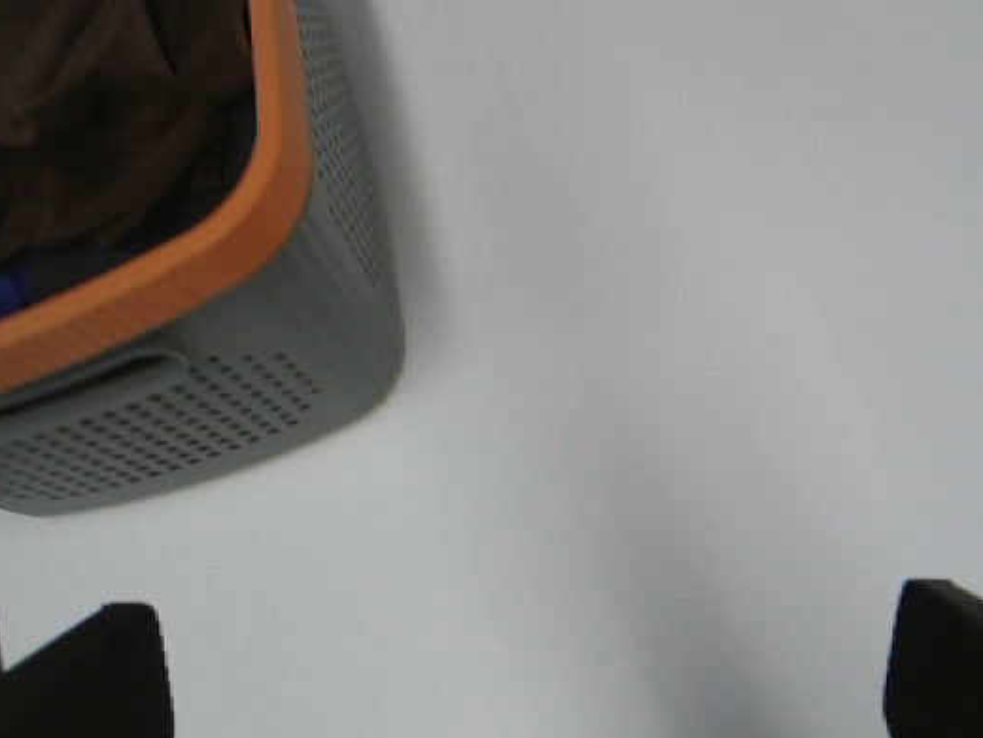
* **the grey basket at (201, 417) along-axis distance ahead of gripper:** 28 cm.
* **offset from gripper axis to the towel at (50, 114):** Left by 20 cm, up by 5 cm.
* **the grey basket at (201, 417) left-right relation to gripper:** Left.
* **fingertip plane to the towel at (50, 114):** 33 cm.
